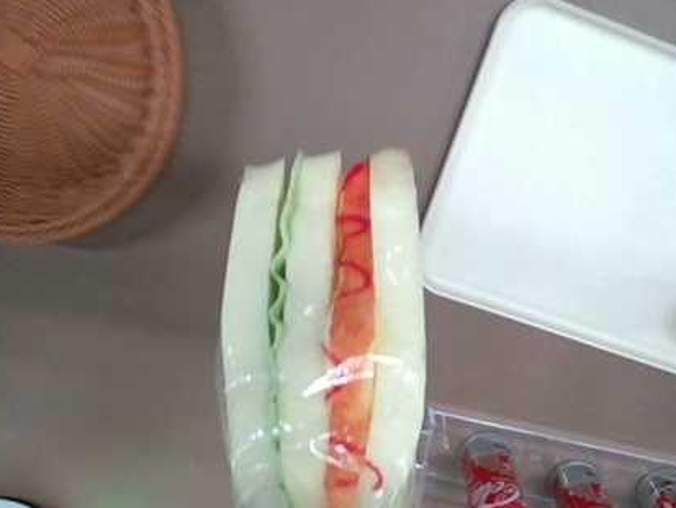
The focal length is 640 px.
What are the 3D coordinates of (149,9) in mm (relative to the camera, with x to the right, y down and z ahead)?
(-136, -178, 492)

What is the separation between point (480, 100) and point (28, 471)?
0.592 meters

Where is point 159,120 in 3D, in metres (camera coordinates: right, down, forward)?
(-0.136, -0.102, 0.514)

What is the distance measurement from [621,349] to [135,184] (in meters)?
0.459

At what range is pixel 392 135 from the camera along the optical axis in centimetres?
55.2

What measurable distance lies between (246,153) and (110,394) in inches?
11.19

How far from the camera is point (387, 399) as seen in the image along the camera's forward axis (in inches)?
4.81

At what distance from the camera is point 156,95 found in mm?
549

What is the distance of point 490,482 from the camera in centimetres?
55.0

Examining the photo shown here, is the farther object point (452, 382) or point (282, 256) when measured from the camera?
point (452, 382)

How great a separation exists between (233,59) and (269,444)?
1.563 ft

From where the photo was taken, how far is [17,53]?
0.555m

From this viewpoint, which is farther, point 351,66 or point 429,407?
point 429,407

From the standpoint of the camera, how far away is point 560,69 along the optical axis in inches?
20.45

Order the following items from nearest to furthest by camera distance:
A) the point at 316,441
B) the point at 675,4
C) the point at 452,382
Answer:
the point at 316,441 → the point at 675,4 → the point at 452,382

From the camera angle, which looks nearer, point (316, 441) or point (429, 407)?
point (316, 441)

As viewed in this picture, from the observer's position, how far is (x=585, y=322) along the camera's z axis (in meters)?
0.576

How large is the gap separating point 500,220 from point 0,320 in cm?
48.5

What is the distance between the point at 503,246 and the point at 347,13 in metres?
0.237

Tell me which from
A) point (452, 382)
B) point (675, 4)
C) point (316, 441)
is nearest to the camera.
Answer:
point (316, 441)

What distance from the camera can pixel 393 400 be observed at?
0.122 m

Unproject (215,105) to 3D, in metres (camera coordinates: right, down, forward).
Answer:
(-0.103, -0.125, 0.562)

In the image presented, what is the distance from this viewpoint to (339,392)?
0.400 ft
